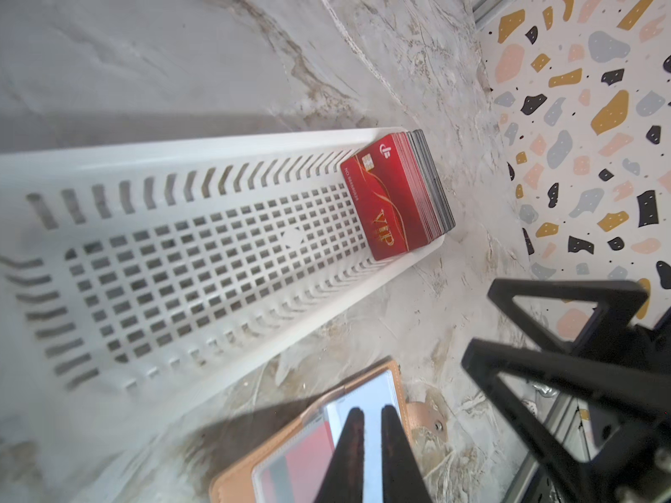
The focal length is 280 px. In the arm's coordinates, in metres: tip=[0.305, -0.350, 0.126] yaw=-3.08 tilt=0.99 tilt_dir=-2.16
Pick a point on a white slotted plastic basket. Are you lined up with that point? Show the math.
White slotted plastic basket: at (166, 259)
Spot straight below the gripper: (252, 386)
Error right in the picture ≈ -0.054 m
Error up in the picture ≈ 0.064 m
Picture right, in the arm's axes = (cos(yaw), sin(yaw)) = (cos(-3.08), sin(-3.08)) = (-0.998, -0.062)
Picture up, in the arm's axes = (-sin(yaw), cos(yaw)) = (0.062, -0.998)
Move = error right · picture right + error up · picture up = -0.054 · (-0.998, -0.062) + 0.064 · (0.062, -0.998) = (0.058, -0.061) m
New position = tip + move = (0.305, -0.350) + (0.058, -0.061) = (0.363, -0.411) m
Length of the move = √(0.058² + (-0.061)²) = 0.084 m
Lined up (within 0.02 m)? 0.084 ≥ 0.02, so no
